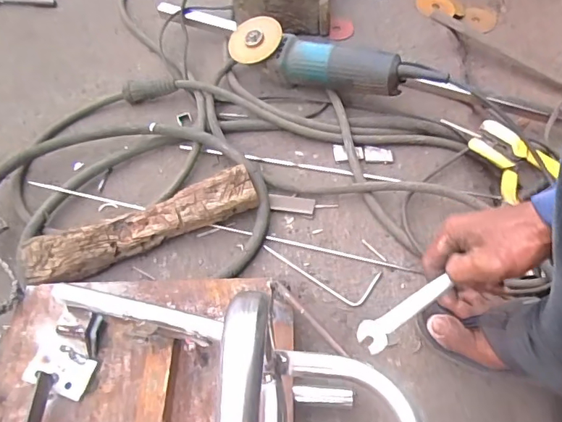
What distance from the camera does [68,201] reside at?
2.121 feet

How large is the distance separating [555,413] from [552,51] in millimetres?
650

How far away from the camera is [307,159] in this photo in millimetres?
681

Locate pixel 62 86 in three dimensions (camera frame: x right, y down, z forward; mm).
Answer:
(-371, -211, 808)

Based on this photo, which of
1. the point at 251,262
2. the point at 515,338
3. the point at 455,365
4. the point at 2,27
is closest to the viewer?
the point at 515,338

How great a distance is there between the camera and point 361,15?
878 mm

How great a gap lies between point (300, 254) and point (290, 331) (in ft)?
0.384

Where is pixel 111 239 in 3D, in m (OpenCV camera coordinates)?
(-0.206, 0.035, 0.580)

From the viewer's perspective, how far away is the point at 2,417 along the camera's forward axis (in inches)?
18.64

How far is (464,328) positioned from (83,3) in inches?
36.05

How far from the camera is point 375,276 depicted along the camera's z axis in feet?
1.887

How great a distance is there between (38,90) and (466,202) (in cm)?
69.9

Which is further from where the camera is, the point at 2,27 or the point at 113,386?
the point at 2,27

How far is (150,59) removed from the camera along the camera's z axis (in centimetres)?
83.7

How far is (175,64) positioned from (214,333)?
522 mm

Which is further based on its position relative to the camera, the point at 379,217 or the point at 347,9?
the point at 347,9

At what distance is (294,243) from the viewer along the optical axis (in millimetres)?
601

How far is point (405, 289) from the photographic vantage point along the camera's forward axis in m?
0.567

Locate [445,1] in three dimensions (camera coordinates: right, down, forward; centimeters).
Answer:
(31.6, -40.4, 91.7)

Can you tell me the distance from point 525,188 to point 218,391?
467mm

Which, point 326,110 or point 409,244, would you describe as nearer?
point 409,244

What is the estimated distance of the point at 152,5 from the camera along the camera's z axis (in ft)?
2.995

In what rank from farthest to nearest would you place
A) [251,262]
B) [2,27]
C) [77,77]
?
[2,27] > [77,77] > [251,262]
